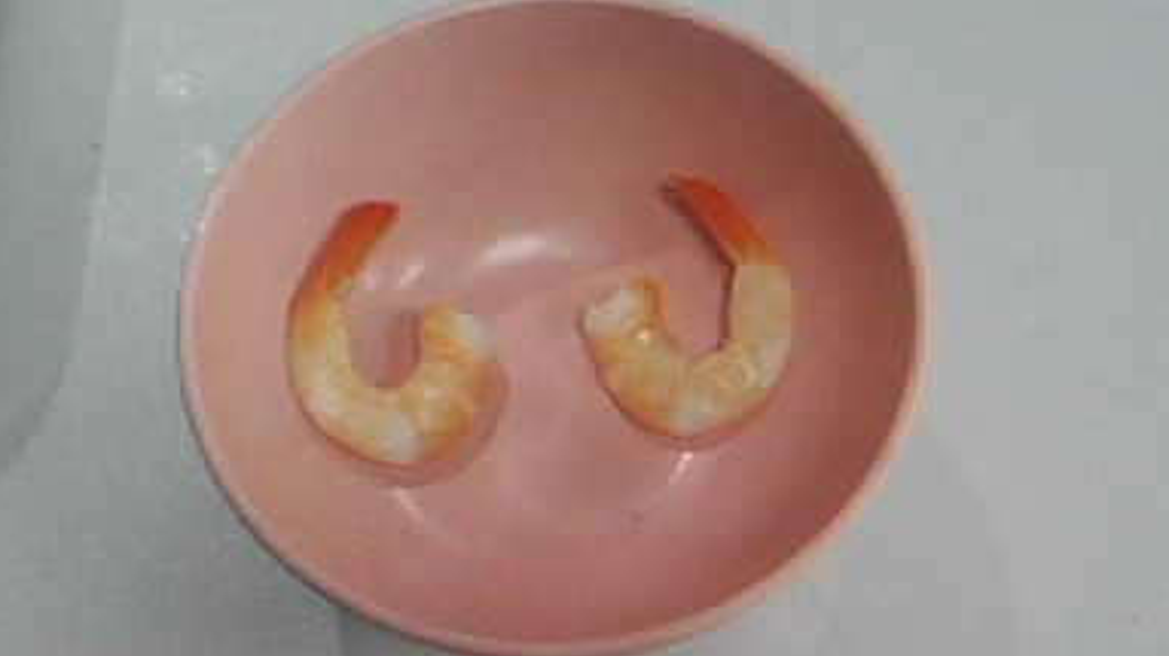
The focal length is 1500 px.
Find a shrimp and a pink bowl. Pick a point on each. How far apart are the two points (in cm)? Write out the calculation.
Shrimp: at (410, 422), depth ≈ 31.0 cm
Pink bowl: at (526, 120), depth ≈ 31.5 cm
Difference in the image plane ≈ 6.8 cm
Depth difference = 31.5 − 31.0 = 0.5 cm
Distance = √(difference in the image plane² + depth difference²) = √(6.8² + 0.5²) = 6.8 cm
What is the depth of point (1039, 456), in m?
0.32
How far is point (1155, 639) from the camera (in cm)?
30.4
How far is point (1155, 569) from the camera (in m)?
0.31
